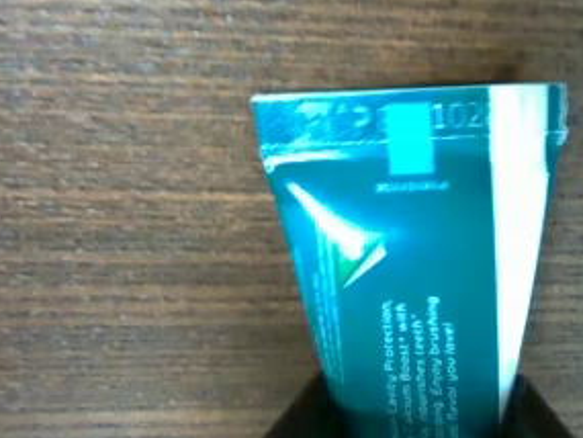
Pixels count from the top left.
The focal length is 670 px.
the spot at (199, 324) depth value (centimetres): 9.5
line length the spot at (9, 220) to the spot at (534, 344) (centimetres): 7.1
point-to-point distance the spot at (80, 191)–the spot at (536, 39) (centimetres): 5.7
